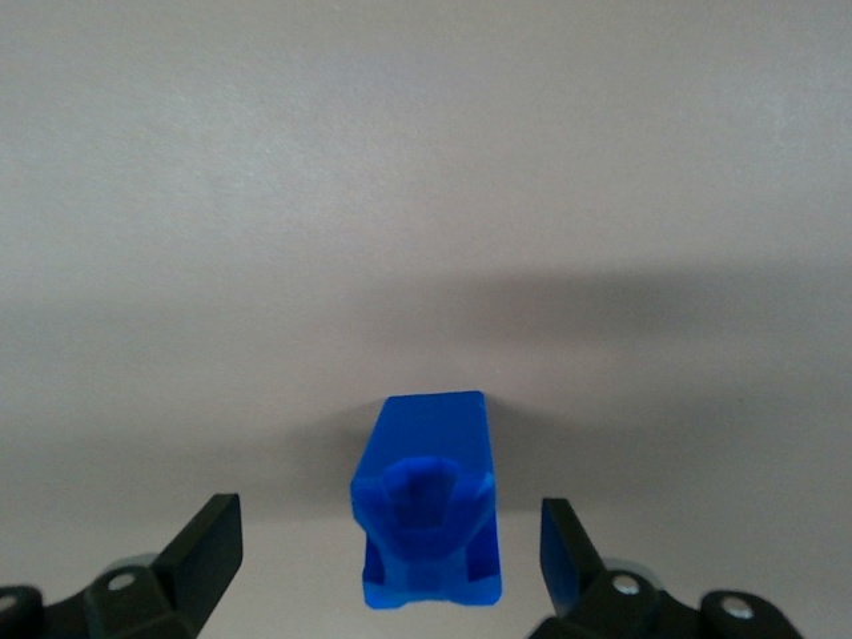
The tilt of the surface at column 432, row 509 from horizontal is 51 deg.
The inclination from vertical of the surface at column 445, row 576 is 83 deg.
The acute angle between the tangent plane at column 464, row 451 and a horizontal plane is 89 deg.
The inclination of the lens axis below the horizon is 79 deg.
